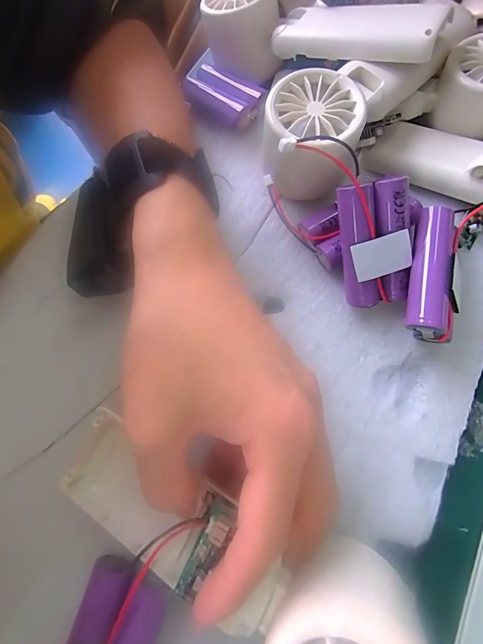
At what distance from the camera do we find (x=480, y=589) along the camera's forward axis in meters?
0.175

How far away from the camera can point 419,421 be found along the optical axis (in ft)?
0.594

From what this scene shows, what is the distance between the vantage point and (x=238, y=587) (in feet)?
0.424

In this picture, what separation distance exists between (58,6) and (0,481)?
0.891 feet

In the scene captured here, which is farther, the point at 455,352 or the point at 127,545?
the point at 455,352

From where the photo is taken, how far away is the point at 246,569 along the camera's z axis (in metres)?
0.129

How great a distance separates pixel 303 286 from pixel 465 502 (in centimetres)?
13.6

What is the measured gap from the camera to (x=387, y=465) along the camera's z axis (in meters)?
0.179

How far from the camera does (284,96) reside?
0.534 feet

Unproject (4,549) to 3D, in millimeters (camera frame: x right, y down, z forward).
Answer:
(-116, 108, 180)

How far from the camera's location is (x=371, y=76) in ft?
0.580

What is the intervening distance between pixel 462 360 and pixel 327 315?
2.95 inches

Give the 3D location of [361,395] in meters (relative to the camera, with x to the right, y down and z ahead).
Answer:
(0.065, 0.036, 0.187)

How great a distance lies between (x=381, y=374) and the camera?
19.0 centimetres

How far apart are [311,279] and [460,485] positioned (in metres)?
0.130

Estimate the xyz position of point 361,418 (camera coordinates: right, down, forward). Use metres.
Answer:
(0.064, 0.048, 0.185)

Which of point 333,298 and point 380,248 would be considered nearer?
point 380,248

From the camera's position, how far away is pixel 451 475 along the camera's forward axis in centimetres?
18.6

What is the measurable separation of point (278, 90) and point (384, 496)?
216mm

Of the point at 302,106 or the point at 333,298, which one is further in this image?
the point at 333,298

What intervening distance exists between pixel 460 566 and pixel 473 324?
0.383ft
